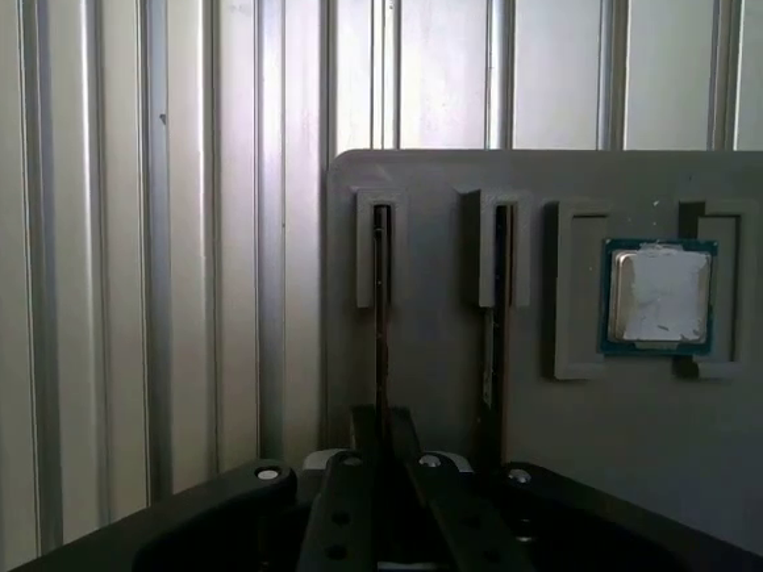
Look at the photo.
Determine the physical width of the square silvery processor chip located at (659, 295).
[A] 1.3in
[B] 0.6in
[A] 1.3in
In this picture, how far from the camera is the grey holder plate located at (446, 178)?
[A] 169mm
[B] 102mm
[A] 169mm
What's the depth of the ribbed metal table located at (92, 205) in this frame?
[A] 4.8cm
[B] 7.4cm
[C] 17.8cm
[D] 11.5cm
[C] 17.8cm
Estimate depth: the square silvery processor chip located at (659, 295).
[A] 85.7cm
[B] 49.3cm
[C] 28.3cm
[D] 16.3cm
[D] 16.3cm
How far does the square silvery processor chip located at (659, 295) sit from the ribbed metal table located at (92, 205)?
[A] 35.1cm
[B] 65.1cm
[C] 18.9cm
[C] 18.9cm
